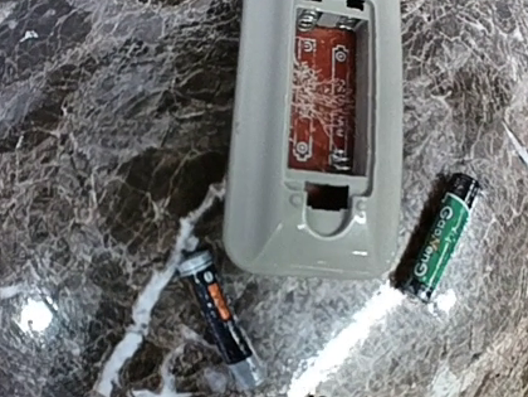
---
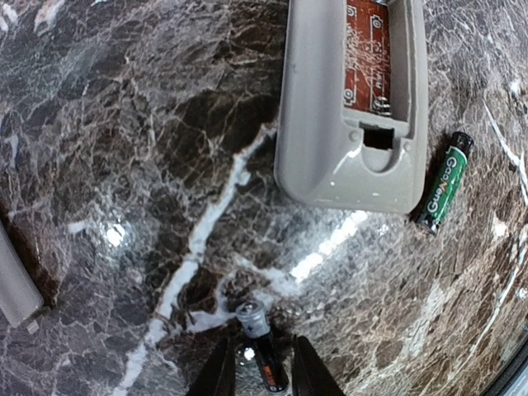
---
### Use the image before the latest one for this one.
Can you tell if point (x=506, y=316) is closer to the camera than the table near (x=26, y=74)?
nope

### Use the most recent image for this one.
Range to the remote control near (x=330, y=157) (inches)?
2.7 inches

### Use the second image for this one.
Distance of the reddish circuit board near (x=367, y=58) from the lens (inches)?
3.1 inches

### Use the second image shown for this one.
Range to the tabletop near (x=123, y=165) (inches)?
3.3 inches

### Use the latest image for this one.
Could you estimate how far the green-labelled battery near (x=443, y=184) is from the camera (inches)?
3.6 inches

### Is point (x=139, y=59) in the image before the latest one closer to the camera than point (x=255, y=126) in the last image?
nope

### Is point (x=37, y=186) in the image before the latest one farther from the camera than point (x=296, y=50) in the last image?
yep

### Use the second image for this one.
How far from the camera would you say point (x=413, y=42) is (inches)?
2.7 inches

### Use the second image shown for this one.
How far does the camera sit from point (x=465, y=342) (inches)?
4.6 inches

